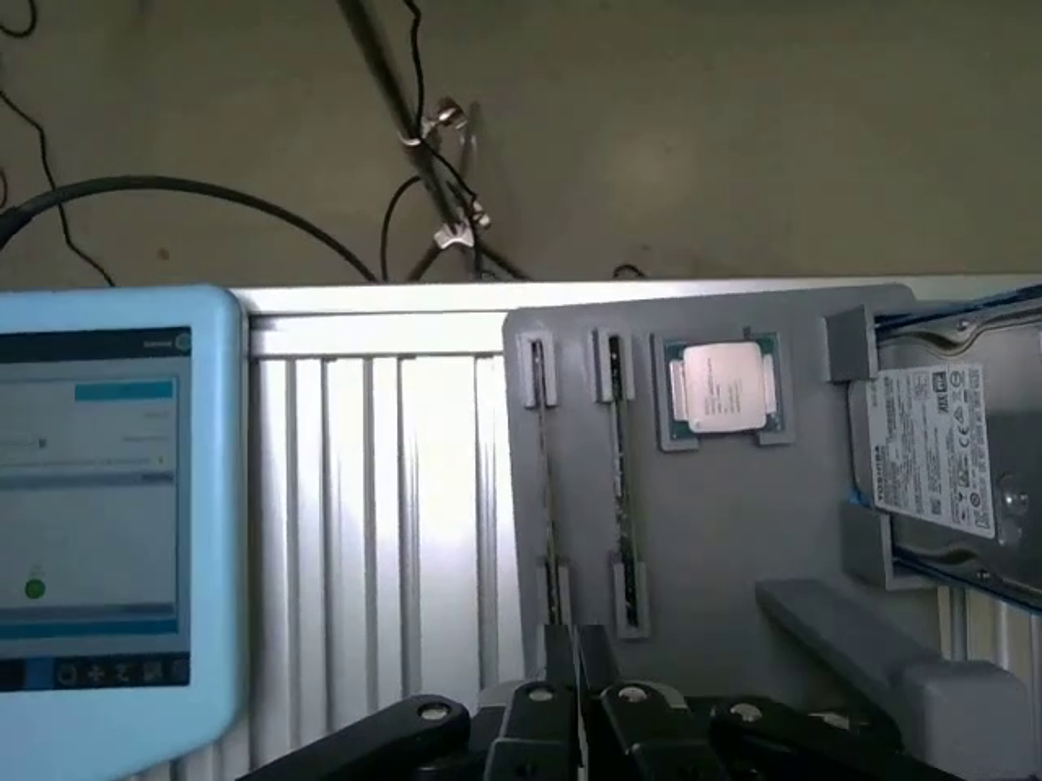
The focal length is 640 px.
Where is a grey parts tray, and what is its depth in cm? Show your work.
Pixel: (733, 511)
Edge pixels: (517, 518), (846, 495)
Apparent span = √((846 − 517)² + (518 − 495)²) = 330 px
True span ≈ 16.3 cm
Depth = focal length × true span / apparent span = 640 × 16.3 / 330 = 31.6 cm
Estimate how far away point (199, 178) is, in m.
1.207
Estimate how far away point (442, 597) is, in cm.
32.7
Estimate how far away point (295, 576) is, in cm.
32.7
